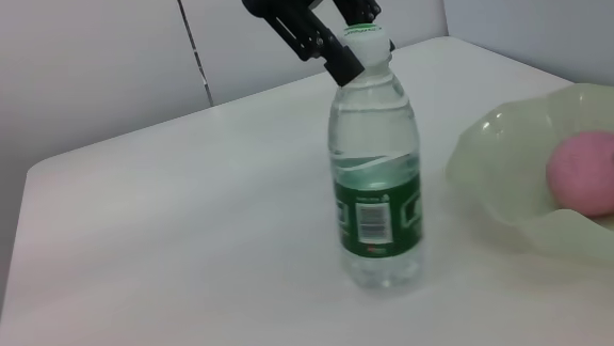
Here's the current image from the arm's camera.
the bottle at (374, 189)_width	62 millimeters.
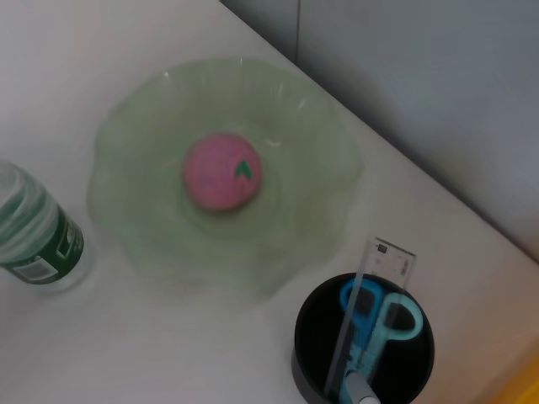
the pink peach at (222, 170)_width	65 millimeters.
